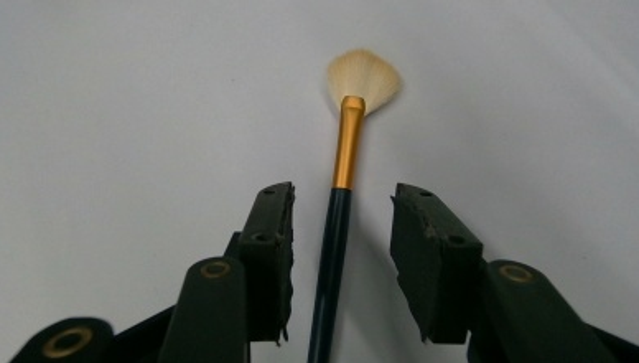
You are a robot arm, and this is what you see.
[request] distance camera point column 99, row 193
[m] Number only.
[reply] 0.138
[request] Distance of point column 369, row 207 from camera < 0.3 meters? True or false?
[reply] true
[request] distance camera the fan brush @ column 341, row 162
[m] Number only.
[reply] 0.124
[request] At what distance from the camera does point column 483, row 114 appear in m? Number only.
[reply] 0.130
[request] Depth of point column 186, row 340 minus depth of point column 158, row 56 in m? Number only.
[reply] -0.101
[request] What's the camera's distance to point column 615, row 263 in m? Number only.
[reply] 0.113
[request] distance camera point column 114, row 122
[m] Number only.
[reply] 0.146
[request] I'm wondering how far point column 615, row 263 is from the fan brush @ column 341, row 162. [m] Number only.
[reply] 0.091
